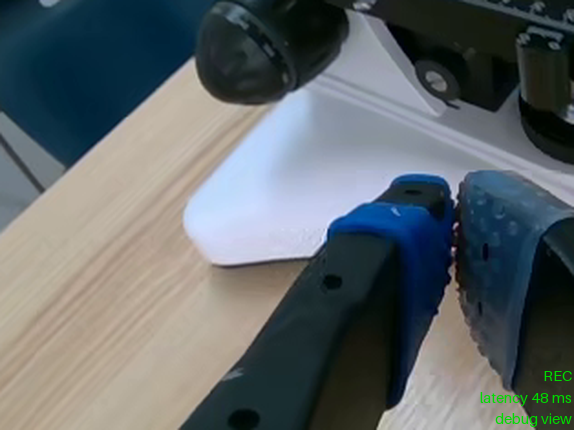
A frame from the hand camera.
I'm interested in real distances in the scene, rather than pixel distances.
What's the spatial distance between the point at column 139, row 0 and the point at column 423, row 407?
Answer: 40.8 inches.
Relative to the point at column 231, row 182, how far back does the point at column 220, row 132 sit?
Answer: 4.1 inches.
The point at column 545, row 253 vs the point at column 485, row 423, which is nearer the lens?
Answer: The point at column 545, row 253.
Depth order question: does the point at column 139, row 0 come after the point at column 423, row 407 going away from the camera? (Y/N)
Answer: Y.
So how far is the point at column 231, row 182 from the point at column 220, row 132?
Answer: 4.3 inches.
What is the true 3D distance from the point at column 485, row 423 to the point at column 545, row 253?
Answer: 8.9 inches.
